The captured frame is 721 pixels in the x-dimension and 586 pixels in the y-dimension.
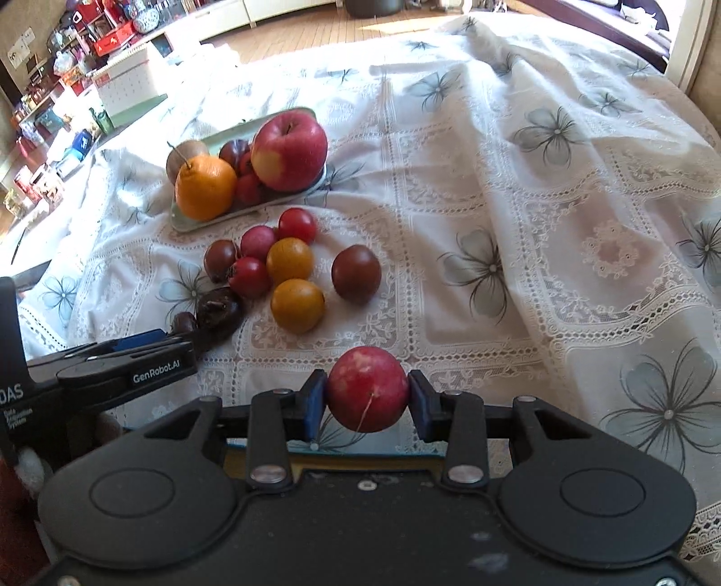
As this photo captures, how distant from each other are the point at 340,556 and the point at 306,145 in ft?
0.979

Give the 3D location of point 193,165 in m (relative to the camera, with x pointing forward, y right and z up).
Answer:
(0.282, -0.174, 0.129)

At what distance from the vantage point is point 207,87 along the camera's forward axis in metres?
0.573

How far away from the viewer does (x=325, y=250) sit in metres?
0.277

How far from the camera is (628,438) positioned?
122 mm

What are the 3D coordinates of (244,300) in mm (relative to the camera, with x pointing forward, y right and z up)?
(265, -104, -4)

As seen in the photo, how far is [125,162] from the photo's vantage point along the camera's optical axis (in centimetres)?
46.7

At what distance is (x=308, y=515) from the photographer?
46 millimetres

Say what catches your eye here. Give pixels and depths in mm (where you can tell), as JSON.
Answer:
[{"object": "lace cloth", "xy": [517, 252]}, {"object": "tray", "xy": [183, 222], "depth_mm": 332}]

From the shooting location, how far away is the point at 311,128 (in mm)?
279

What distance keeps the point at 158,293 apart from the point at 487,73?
47.4 cm

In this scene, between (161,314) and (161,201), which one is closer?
(161,314)

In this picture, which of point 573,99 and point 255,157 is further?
point 573,99

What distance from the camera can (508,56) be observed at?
1.305 feet

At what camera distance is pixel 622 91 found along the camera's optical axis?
30.3cm

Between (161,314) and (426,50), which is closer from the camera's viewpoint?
(161,314)

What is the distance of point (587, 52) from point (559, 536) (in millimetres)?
633

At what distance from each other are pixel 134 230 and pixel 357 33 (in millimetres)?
1873
